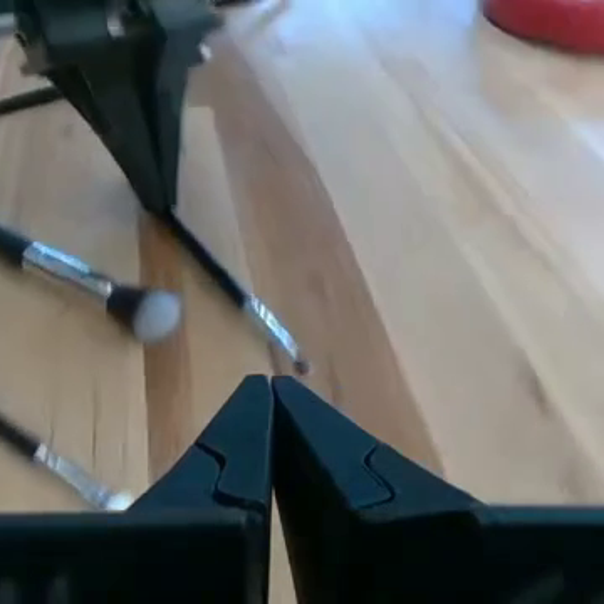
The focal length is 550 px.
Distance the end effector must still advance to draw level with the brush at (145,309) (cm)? 9.2 centimetres
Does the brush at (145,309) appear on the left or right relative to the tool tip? left
